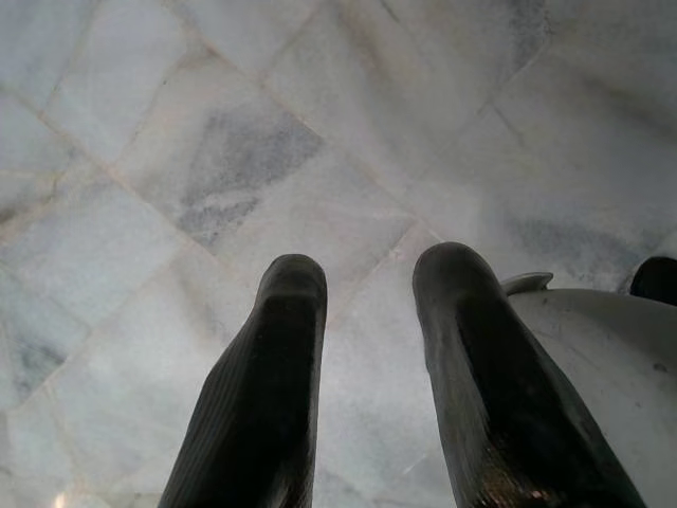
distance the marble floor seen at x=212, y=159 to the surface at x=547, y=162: 50 cm
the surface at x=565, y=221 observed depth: 62 cm
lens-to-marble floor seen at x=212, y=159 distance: 66 cm
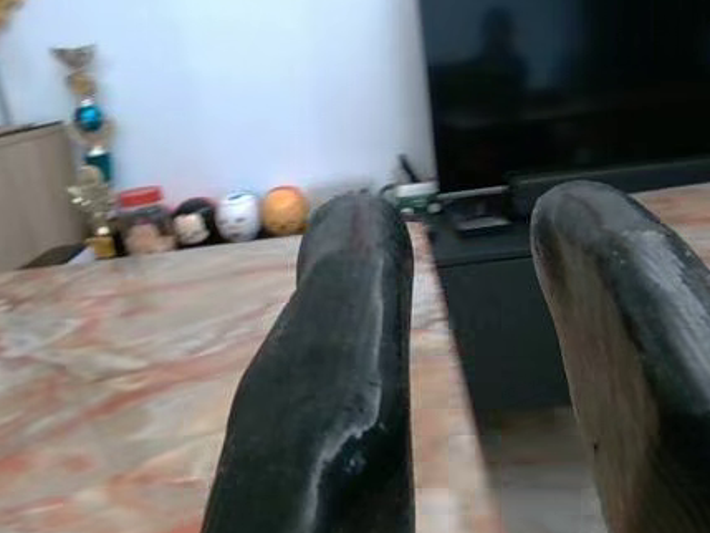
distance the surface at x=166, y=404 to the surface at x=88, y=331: 23 cm
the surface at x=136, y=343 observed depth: 65 cm
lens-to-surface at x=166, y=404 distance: 52 cm
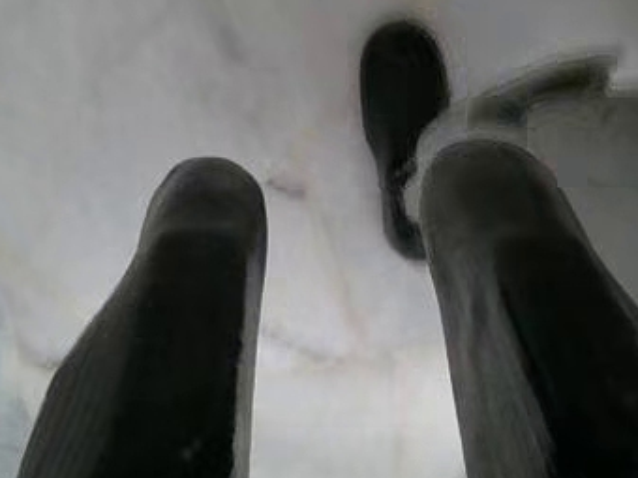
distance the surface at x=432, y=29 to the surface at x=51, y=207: 35 cm
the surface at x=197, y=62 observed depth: 62 cm
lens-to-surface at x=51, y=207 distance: 64 cm
